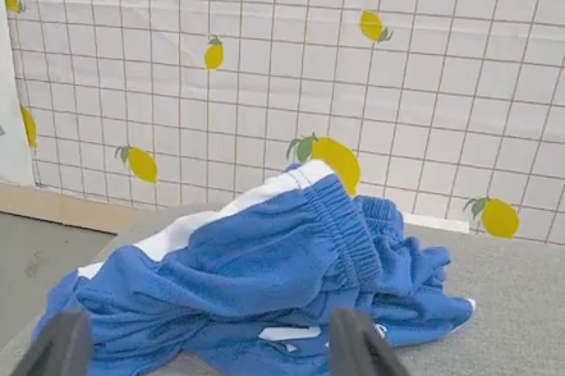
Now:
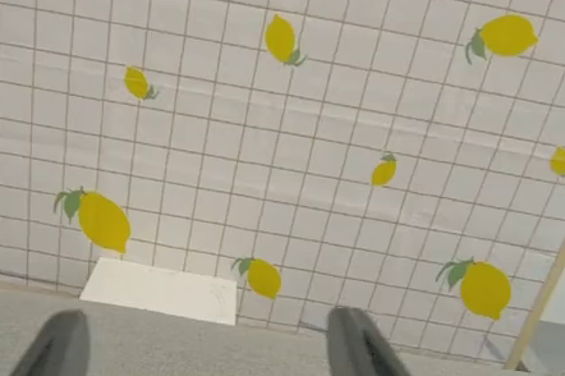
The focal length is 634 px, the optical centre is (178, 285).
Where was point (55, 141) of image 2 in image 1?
[291, 89]
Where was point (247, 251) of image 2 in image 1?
[482, 191]
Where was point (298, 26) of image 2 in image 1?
out of view
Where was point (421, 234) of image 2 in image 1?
out of view
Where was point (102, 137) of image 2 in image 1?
[336, 82]
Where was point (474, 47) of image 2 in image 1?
out of view
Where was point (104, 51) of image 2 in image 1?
out of view
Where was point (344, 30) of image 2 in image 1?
out of view
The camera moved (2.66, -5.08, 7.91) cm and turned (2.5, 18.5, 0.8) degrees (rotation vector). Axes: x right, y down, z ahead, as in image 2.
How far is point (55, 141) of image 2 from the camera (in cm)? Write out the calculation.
Same point in image 1: (291, 89)
Lens distortion: small
Without the rotation = (291, 89) rotated by (-2.5, -18.5, -0.8) degrees = (82, 120)
Shift in x = 82 - 55 = 27 px
Pixels from centre = 82 - 178 = -96 px
Depth = (focal length × move right - pixels from centre × move ahead) / shift = (634 × 2.66 - (-96) × 7.91) / 27 = (1686.44 - (-759.36)) / 27 = 2445.8 / 27 = 90.6 cm
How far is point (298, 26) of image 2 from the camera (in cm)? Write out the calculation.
Same point in image 1: out of view, so can't triangulate
Depth ≈ 81.0 cm
